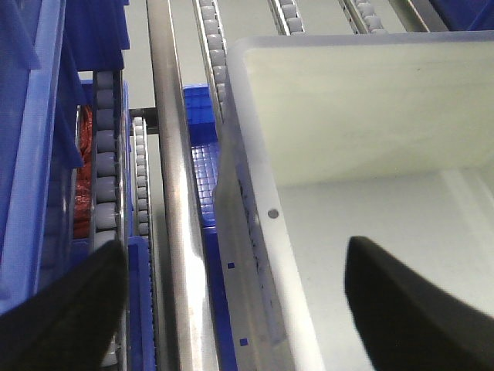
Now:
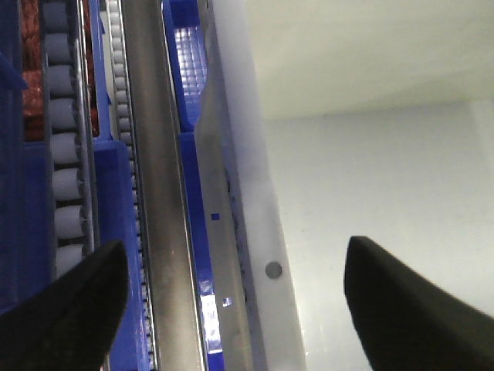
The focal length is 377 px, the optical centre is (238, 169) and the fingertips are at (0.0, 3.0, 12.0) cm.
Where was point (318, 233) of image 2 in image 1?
[322, 281]
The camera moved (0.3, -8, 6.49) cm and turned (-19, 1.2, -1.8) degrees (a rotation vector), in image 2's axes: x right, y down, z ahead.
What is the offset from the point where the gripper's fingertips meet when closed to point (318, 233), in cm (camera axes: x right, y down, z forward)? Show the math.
Same point in image 1: (322, 281)
Lens distortion: small
Without the rotation = (322, 281) rotated by (19, -1.2, 1.8) degrees = (309, 155)
Disparity in y = 155 - 233 = -78 px
Pixels from centre = 155 - 169 = -14 px
Depth = (focal length × move down - pixels from centre × move ahead) / disparity = (377 × (-8) - (-14) × 6.49) / (-78) = (-3016 - (-90.86)) / (-78) = -2925.14 / (-78) = 37.5 cm
Right of the camera = (x - centre x) × depth / focal length = (318 - 238) × 37.5 / 377 = 8.0 cm
Down from the camera = (y - centre y) × depth / focal length = (233 - 169) × 37.5 / 377 = 6.4 cm
From the fingertips = (right, down, depth) - fingertips = (8.0, 6.4, 37.5) - (0.0, 3.0, 12.0) = (8.0, 3.4, 25.5) cm
Between the fingers? no
